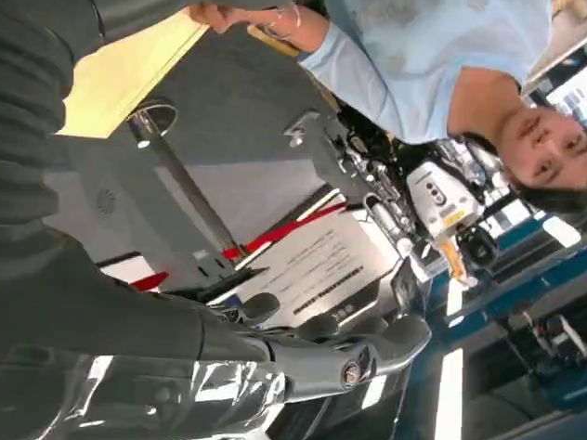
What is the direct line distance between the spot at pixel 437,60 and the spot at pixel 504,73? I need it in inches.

Roughly 6in

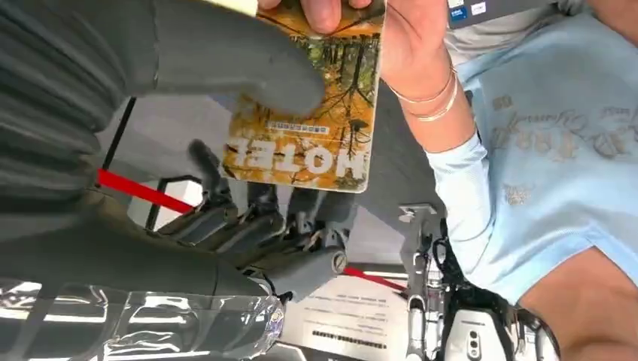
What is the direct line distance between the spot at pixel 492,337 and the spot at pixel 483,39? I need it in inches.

Roughly 56in

